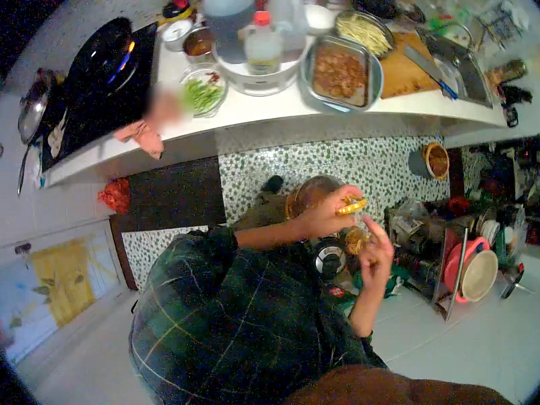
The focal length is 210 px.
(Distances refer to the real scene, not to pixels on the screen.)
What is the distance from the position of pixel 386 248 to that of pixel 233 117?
0.551 meters

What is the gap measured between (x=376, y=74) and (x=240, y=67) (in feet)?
1.290

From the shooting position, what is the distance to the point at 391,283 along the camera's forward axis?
1.035 metres

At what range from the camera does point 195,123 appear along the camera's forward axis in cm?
60.0

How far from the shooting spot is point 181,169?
1333 mm

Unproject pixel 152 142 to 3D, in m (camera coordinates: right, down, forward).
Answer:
(-0.392, -0.195, 0.589)

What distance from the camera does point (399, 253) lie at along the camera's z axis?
1.100 meters

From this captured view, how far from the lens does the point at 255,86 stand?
533 mm

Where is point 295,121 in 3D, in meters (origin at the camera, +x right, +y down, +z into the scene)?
(0.160, -0.528, 1.277)

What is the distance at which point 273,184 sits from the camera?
135.1 cm

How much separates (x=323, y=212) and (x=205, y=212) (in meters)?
1.247

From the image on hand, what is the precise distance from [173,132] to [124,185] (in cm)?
90.0

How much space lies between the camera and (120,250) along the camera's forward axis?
1.316 metres

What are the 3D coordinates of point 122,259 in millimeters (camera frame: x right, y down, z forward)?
(-1198, 464, 1327)

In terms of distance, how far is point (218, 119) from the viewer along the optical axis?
598 millimetres

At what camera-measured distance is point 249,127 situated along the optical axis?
1302 millimetres

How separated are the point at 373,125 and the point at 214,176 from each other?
1.182 metres

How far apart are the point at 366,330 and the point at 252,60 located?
2.187 ft
